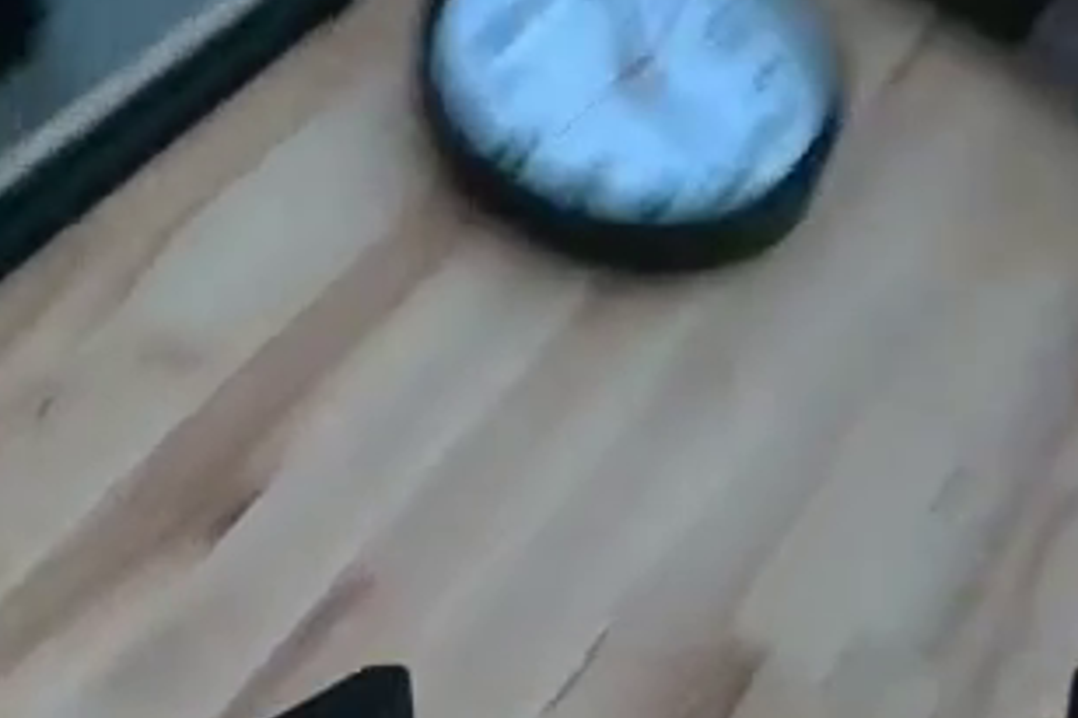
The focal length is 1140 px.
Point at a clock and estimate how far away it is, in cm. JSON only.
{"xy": [628, 78], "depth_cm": 55.3}
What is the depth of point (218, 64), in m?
0.537
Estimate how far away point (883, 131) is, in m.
0.631
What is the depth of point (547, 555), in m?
0.466
